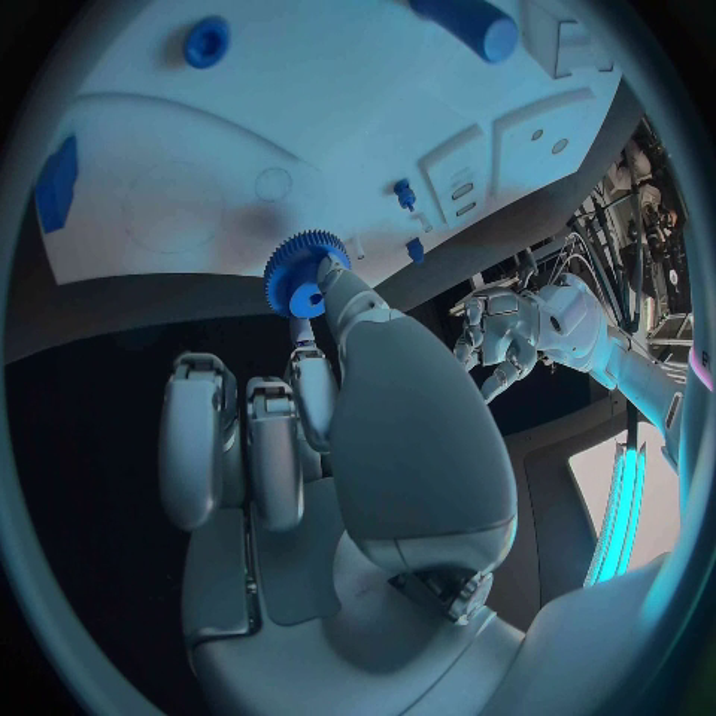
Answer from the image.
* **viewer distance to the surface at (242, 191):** 93 mm
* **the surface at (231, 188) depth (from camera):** 87 mm
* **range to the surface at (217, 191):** 84 mm
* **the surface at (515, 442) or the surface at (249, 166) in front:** The surface at (249, 166)
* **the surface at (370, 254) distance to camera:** 237 mm
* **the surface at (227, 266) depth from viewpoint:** 147 mm
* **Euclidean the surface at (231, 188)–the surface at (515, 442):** 3341 mm
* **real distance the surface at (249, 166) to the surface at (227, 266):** 86 mm
